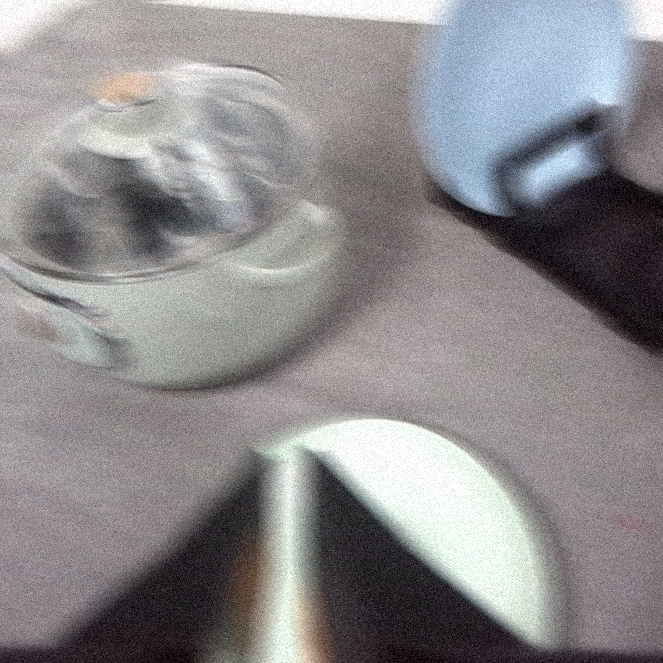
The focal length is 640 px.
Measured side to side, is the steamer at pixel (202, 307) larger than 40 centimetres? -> No
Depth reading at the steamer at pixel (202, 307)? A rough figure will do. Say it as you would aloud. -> Forty-one centimetres
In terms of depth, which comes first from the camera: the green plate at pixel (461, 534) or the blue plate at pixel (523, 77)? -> The green plate
